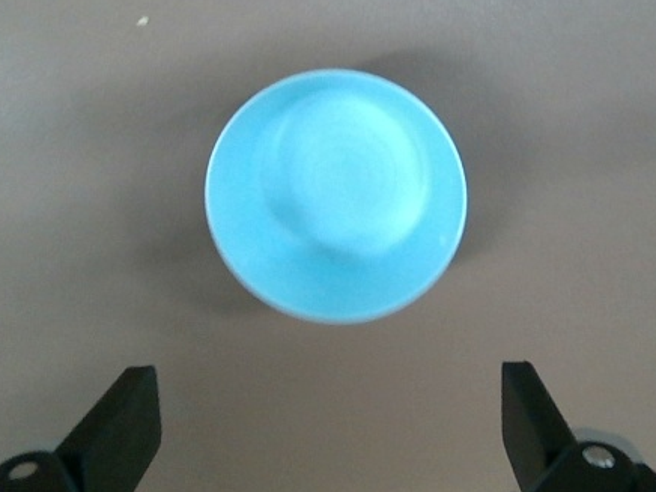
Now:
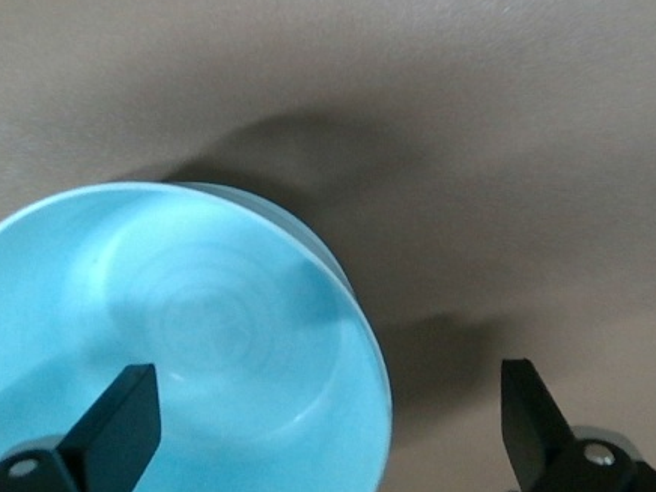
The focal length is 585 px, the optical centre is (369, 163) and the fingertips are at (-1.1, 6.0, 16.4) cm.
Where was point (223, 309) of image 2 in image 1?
[353, 163]
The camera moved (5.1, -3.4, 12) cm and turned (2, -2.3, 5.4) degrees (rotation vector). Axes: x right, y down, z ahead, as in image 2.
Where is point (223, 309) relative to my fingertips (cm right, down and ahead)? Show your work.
In image 1: (353, 163)
Lens distortion: small
Corrected for the turn = (353, 163) rotated by (-2, 2.3, -5.4) degrees = (377, 184)
Disparity in x = 377 - 223 = 154 px
Pixels from centre = 377 - 369 = 8 px
Depth = (focal length × move right - pixels from centre × move ahead) / disparity = (585 × 5.1 - 8 × 12) / 154 = (2983.5 - 96) / 154 = 2887.5 / 154 = 18.8 cm
Right of the camera = (x - centre x) × depth / focal length = (223 - 369) × 18.8 / 585 = -4.7 cm
Down from the camera = (y - centre y) × depth / focal length = (309 - 163) × 18.8 / 585 = 4.7 cm
Offset = (right, down, depth) - fingertips = (-4.7, 4.7, 18.8) - (-1.1, 6.0, 16.4) = (-3.6, -1.3, 2.4) cm
Is that point where the fingertips would close? no
